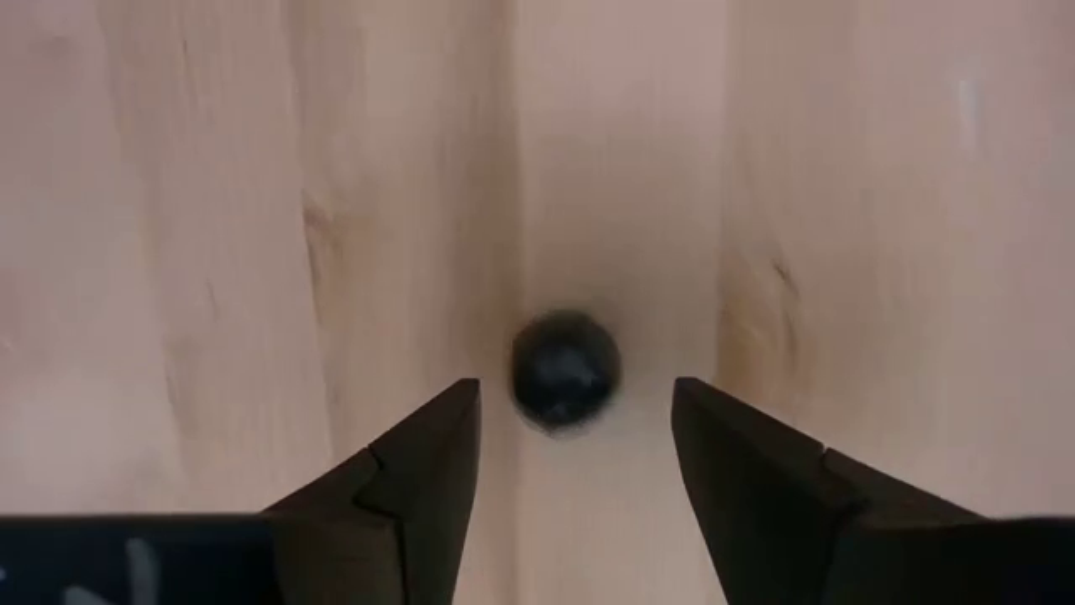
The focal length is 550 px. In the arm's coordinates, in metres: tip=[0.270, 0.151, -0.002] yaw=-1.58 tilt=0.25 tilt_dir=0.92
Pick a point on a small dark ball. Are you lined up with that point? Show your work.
Small dark ball: at (566, 370)
Going straight down, the gripper lands at: (587, 400)
Error right in the picture ≈ -0.003 m
Error up in the picture ≈ 0.008 m
Picture right, in the arm's axes = (cos(yaw), sin(yaw)) = (cos(-1.58), sin(-1.58)) = (-0.009, -1.000)
Picture up, in the arm's axes = (-sin(yaw), cos(yaw)) = (1.000, -0.009)
Move = error right · picture right + error up · picture up = -0.003 · (-0.009, -1.000) + 0.008 · (1.000, -0.009) = (0.008, 0.003) m
New position = tip + move = (0.270, 0.151) + (0.008, 0.003) = (0.278, 0.154) m
Distance to move = √(0.008² + 0.003²) = 0.009 m
Lined up (within 0.02 m)? 0.009 < 0.02, so yes
